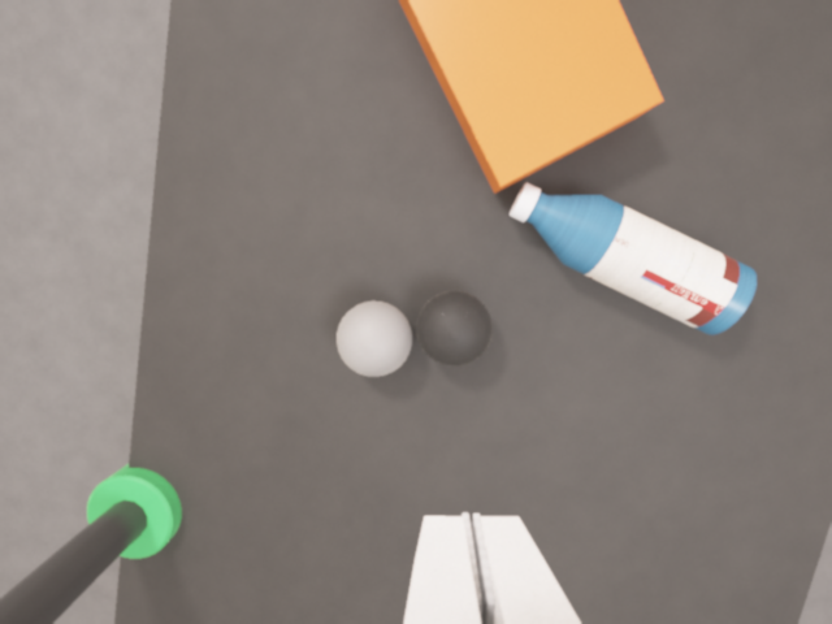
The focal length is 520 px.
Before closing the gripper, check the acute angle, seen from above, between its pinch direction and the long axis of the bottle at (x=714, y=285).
25 degrees.
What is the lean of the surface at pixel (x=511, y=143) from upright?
90 degrees.
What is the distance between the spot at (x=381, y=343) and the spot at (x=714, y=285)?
266 mm.
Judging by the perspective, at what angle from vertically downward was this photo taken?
9 degrees.
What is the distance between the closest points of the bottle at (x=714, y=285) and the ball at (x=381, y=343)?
125 mm.
